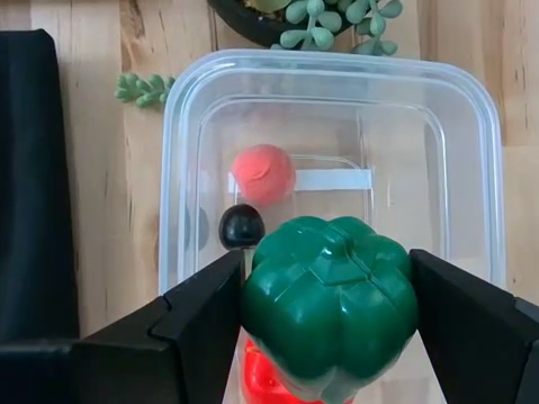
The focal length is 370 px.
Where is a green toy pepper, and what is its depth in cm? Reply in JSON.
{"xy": [331, 299], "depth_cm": 8.4}
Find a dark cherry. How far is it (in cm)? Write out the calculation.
Position in the image: (241, 223)
Edge pixels: (219, 226), (263, 226)
Size in pixels = 263 - 219 = 44 px
True size ≈ 2.3 cm
Distance from the camera = focal length × true size / size in pixels = 370 × 2.3 / 44 = 19.3 cm
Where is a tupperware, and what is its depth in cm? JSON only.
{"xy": [383, 123], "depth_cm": 22.7}
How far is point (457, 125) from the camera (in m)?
0.23
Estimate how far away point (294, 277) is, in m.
0.09
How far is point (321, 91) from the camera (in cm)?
14.8
